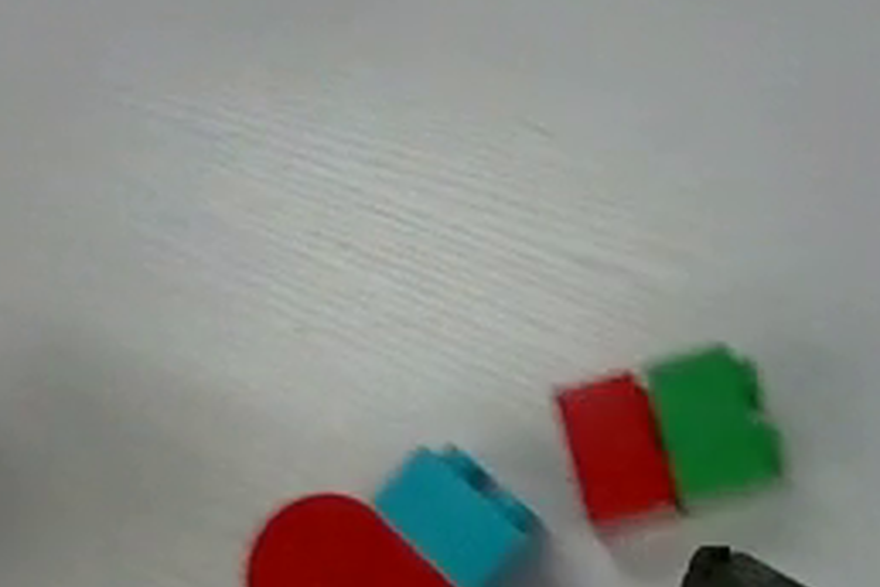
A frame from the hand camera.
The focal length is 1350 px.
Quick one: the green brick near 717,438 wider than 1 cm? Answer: Yep
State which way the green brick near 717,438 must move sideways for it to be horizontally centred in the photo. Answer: Left
